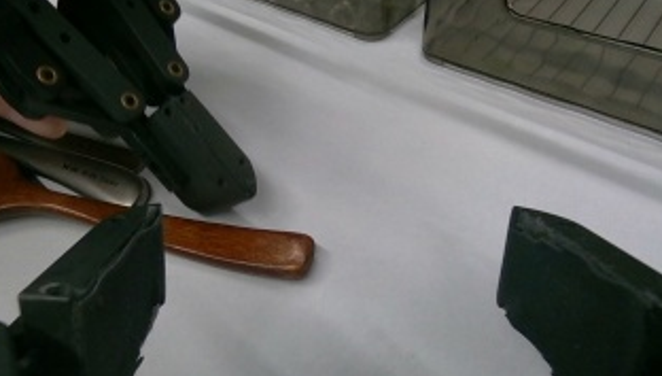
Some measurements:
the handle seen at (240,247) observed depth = 5.8 inches
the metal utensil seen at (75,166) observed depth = 6.9 inches
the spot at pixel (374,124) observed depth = 7.5 inches
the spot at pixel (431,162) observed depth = 6.9 inches
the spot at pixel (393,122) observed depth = 7.6 inches
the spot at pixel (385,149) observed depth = 7.2 inches
